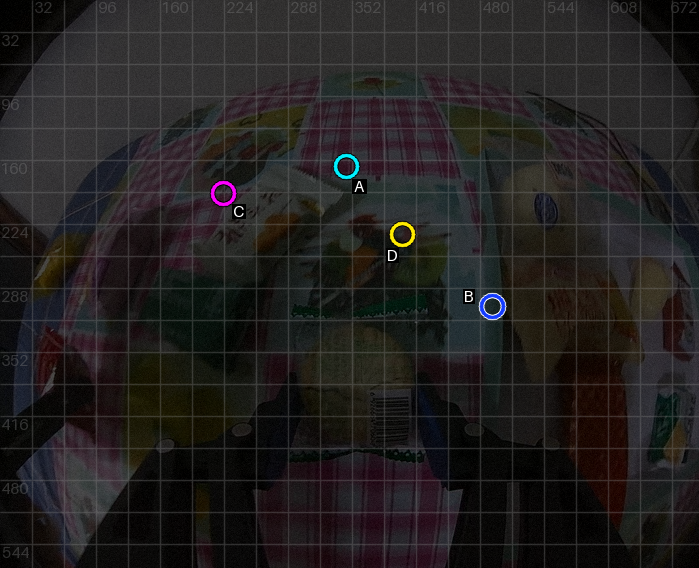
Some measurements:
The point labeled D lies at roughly 15.8cm from the camera.
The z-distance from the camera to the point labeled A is 18.0cm.
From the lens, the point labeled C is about 18.6cm away.
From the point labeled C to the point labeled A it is 10.1cm.
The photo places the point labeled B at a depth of 12.1cm.
